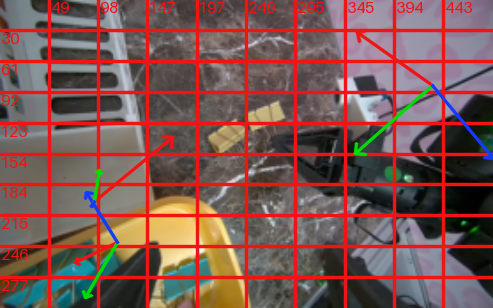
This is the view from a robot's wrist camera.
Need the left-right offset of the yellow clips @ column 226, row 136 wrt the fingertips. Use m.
0.018 to the left
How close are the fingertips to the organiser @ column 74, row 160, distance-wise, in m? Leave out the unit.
0.184
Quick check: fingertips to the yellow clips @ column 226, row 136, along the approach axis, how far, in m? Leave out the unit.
0.152
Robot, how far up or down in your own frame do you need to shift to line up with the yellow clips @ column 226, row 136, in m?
0.004 up
